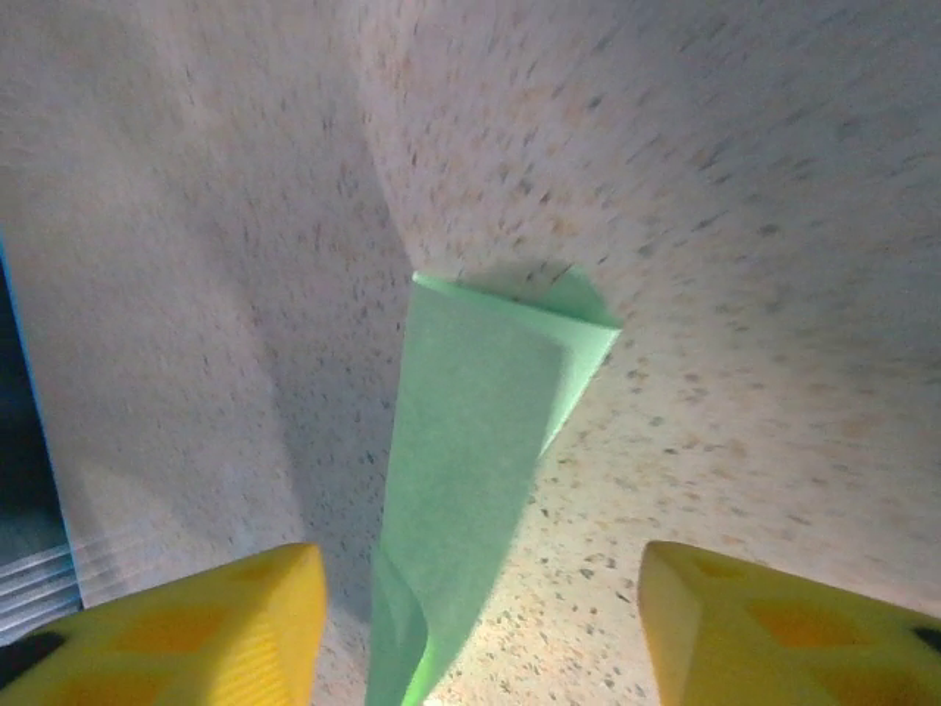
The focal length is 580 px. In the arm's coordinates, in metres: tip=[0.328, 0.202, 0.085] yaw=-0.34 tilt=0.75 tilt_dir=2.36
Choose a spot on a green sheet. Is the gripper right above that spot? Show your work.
Green sheet: pixel (497, 371)
Going straight down, the gripper lands at: (663, 455)
Gap right in the image ≈ -0.052 m
Gap up in the image ≈ 0.016 m
Image right, in the arm's axes = (cos(yaw), sin(yaw)) = (cos(-0.34), sin(-0.34)) = (0.943, -0.333)
Image up, in the arm's axes = (-sin(yaw), cos(yaw)) = (0.333, 0.943)
Move = gap right * image right + gap up * image up = -0.052 * (0.943, -0.333) + 0.016 * (0.333, 0.943) = (-0.044, 0.032) m
New position = tip + move = (0.328, 0.202) + (-0.044, 0.032) = (0.284, 0.234) m
Length of the move = sqrt((-0.044)^2 + 0.032^2) = 0.054 m
Lined up (within 0.02 m)? 0.054 >= 0.02, so no
